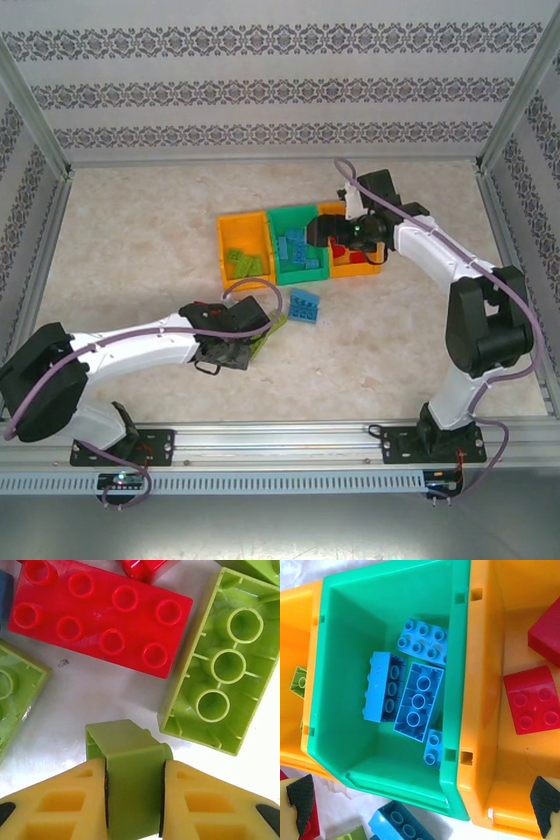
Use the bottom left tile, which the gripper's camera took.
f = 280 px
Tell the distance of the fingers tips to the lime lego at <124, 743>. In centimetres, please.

1.4

